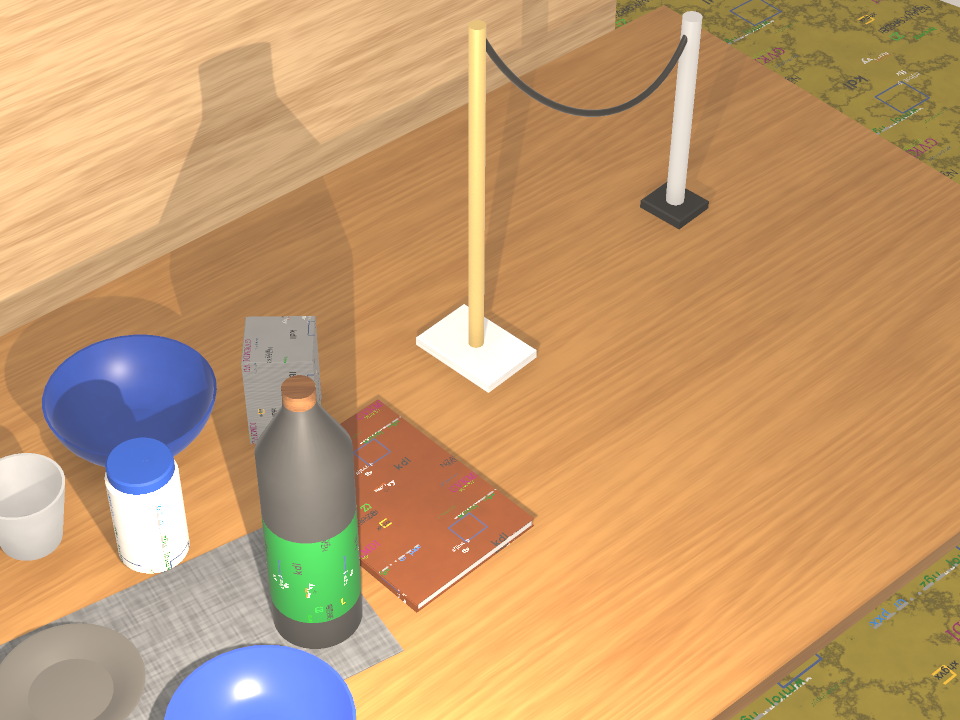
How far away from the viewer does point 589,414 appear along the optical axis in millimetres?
2071

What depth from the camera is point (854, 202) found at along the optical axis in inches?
92.03

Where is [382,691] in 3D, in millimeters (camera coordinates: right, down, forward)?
(-92, 314, 1803)

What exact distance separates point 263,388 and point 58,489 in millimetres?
232

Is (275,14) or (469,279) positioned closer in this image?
(469,279)

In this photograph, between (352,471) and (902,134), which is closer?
(352,471)

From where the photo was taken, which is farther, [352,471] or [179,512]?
[179,512]

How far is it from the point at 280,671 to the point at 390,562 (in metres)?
0.175

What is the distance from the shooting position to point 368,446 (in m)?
2.019

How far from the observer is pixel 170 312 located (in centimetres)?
218.7

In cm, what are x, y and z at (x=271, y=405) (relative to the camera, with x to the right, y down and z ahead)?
(-21.9, 4.8, 199.7)

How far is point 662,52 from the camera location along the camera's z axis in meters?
2.568

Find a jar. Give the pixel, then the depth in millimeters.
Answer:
(146,505), 1829 millimeters

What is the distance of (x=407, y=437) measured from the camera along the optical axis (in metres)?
2.029

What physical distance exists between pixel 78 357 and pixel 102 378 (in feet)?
0.125

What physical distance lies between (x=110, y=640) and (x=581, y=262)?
2.447ft

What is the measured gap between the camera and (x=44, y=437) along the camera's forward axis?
2.043 meters

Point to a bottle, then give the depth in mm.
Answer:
(309, 520), 1709 mm

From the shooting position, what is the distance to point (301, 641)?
1.832m
